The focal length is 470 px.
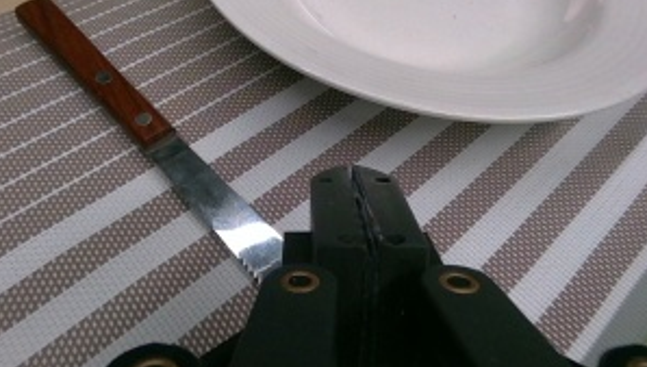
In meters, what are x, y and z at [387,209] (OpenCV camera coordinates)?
(0.011, 0.005, 0.086)

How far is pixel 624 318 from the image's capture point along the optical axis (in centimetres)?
15.4

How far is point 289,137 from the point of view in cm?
18.0

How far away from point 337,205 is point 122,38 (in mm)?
159

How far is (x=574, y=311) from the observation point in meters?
0.153

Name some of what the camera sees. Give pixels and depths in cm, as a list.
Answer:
- knife (142, 129): 16.6 cm
- white plate (454, 14): 22.3 cm

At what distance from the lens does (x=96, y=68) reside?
0.179 meters

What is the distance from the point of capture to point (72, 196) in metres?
0.157

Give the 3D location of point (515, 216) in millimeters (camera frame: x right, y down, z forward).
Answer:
(69, 12, 171)

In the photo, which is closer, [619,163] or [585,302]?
[585,302]

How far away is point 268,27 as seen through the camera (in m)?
0.163

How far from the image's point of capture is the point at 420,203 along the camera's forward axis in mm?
170

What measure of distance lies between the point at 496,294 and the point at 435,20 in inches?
7.02

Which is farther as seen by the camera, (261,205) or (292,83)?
(292,83)

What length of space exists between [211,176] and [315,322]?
0.110 m

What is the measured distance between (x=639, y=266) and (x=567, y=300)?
1.27 inches

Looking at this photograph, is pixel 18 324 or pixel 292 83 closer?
pixel 18 324

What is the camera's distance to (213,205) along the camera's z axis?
158mm
